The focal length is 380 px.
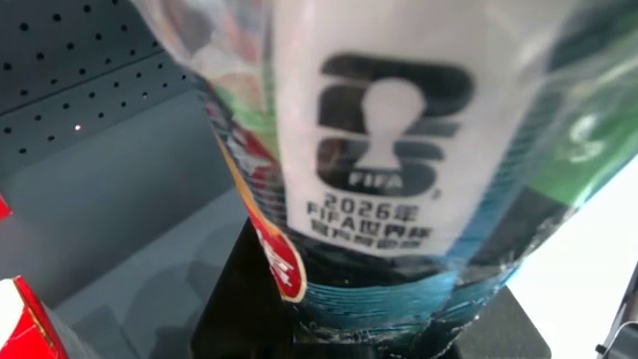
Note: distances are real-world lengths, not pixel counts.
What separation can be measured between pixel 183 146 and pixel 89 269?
0.474ft

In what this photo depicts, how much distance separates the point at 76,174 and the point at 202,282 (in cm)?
16.3

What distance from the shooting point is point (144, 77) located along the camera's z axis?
378 mm

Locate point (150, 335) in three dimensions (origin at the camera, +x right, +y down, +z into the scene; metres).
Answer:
(-0.109, 0.101, 0.239)

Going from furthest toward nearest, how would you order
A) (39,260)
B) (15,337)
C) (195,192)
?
(195,192), (39,260), (15,337)

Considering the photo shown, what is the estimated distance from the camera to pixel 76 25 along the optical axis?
0.309 metres

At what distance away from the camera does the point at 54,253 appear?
272 mm

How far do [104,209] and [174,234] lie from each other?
65mm

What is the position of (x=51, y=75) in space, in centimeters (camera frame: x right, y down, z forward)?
(-22.5, -8.7, 31.2)

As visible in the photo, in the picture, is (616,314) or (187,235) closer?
(187,235)

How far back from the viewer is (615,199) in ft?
1.724

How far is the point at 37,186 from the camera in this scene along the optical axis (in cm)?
31.4

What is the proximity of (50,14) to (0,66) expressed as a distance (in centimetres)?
5.4

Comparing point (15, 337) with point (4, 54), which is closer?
point (15, 337)

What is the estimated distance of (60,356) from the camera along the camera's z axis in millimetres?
113

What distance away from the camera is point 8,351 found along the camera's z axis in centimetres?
11.0

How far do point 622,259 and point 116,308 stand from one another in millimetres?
557

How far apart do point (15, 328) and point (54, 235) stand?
0.200 metres

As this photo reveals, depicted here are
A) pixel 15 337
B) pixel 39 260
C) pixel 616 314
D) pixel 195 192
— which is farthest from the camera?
pixel 616 314

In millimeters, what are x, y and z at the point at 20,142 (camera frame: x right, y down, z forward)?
(-255, -32, 315)

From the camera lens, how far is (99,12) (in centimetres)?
31.7

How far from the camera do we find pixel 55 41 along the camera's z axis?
0.303m

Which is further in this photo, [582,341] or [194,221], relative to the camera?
[582,341]
